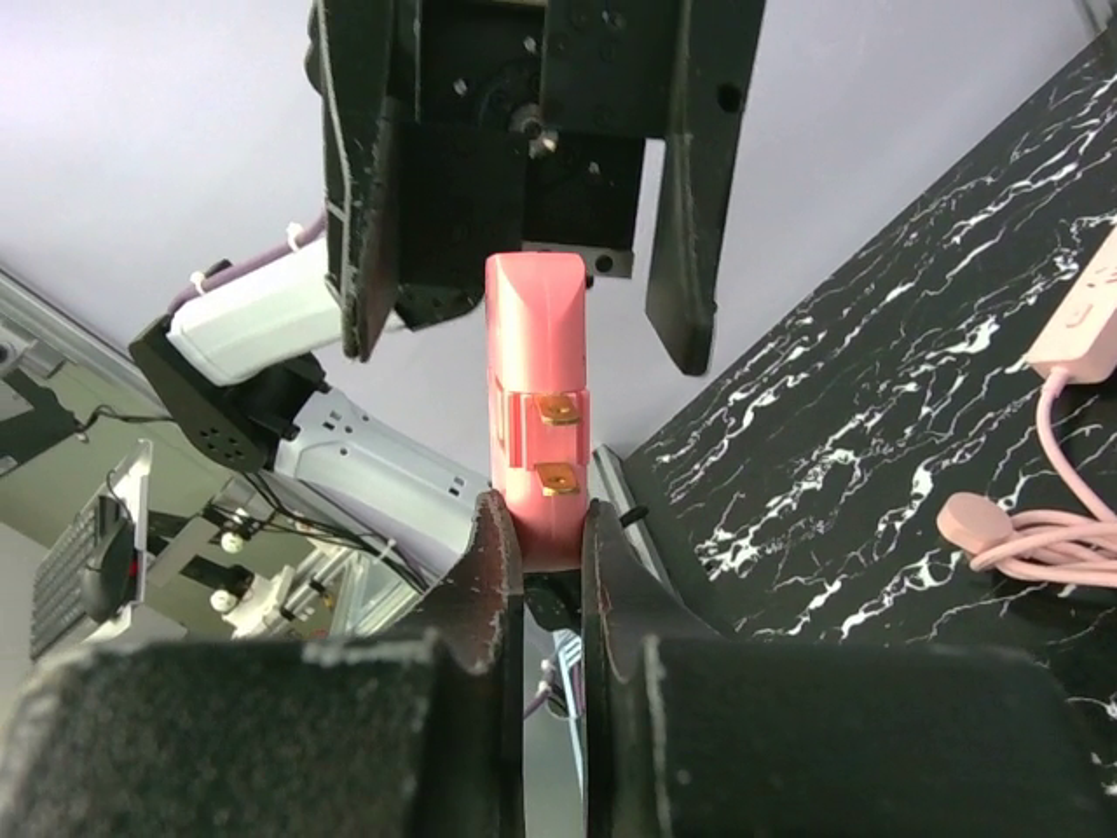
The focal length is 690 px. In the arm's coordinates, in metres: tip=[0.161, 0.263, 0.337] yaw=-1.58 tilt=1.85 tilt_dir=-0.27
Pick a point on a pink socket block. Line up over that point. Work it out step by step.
Pink socket block: at (533, 332)
Going straight down, the gripper lands: below the picture
Offset right in the picture ≈ 0.027 m
Offset up in the picture ≈ -0.007 m (measured parallel to the ground, though from here the point appears above the landing spot)
Picture right, in the arm's axes = (cos(yaw), sin(yaw)) = (cos(-1.58), sin(-1.58)) = (-0.009, -1.000)
Picture up, in the arm's axes = (-sin(yaw), cos(yaw)) = (1.000, -0.009)
Move = offset right * picture right + offset up * picture up = 0.027 * (-0.009, -1.000) + (-0.007) * (1.000, -0.009) = (-0.007, -0.027) m
New position = tip + move = (0.161, 0.263) + (-0.007, -0.027) = (0.154, 0.236) m
Length of the move = sqrt((-0.007)^2 + (-0.027)^2) = 0.028 m
Lined up before moving (within 0.02 m)? 0.028 >= 0.02, so no
